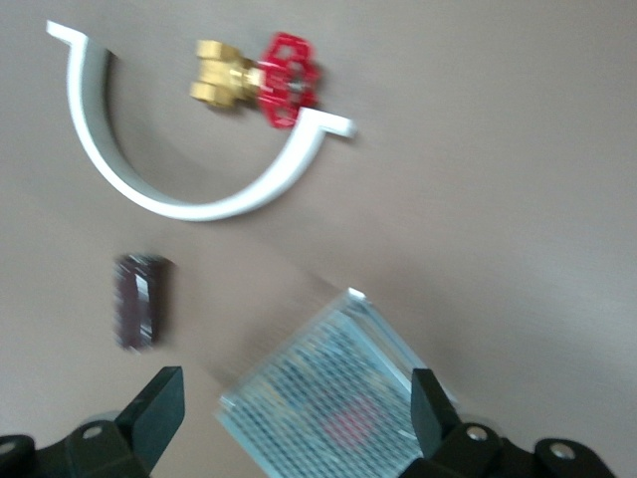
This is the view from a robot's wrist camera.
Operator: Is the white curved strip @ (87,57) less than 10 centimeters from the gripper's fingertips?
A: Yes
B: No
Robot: B
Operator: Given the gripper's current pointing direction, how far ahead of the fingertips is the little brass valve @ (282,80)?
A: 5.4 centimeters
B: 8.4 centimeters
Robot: A
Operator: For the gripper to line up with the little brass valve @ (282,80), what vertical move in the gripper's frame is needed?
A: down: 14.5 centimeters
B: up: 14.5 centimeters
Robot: B
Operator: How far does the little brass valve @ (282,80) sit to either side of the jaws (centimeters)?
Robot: left: 1.1 centimeters
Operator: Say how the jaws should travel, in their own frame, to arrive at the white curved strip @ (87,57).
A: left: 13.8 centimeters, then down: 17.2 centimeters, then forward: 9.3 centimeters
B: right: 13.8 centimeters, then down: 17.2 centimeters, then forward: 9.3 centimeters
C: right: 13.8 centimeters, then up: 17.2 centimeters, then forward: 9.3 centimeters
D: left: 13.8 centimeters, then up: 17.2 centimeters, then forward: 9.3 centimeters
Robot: D
